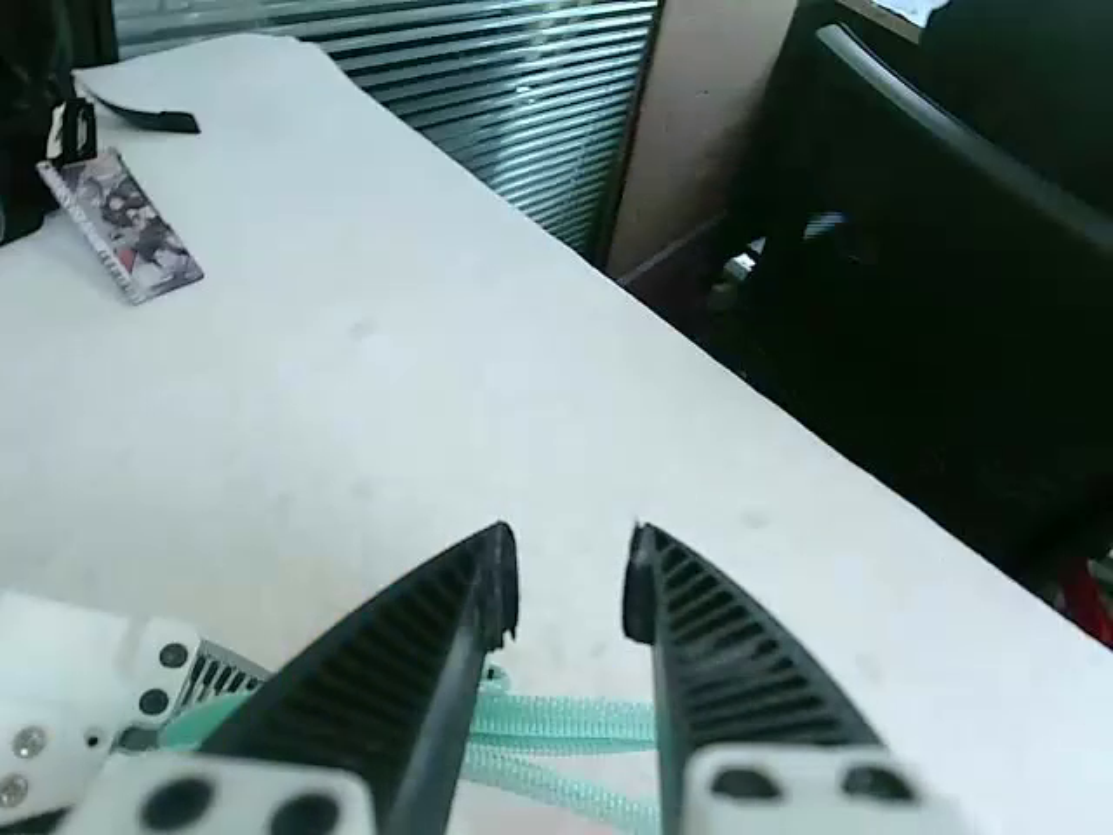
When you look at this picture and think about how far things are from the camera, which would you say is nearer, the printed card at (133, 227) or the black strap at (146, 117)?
printed card
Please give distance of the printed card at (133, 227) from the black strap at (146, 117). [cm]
16.0
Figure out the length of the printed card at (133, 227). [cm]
9.6
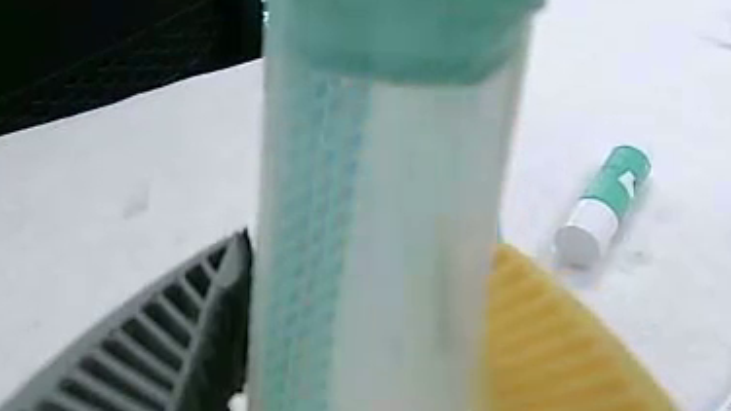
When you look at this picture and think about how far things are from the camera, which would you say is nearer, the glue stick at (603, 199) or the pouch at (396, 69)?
pouch
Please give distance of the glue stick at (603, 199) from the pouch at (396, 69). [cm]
32.8
